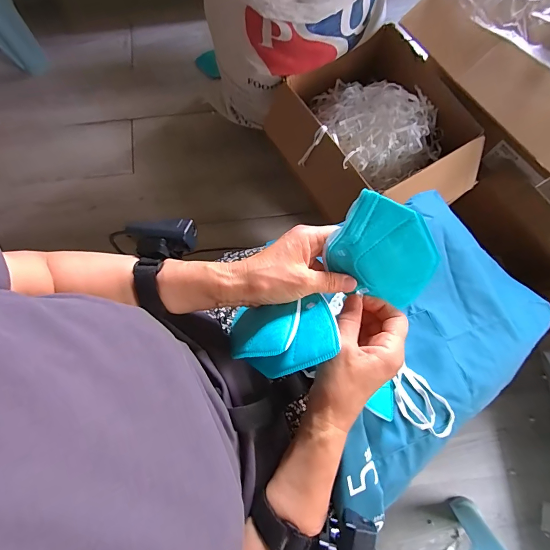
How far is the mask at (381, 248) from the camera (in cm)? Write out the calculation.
Endpoints: (340, 224), (427, 284)
Physical span ≈ 10.3 cm
Apparent span = √((427 - 340)² + (284 - 224)²) = 106 px
Focal length ≈ 340 px
Depth = focal length · physical span / apparent span = 340 · 10.3 / 106 = 33.0 cm
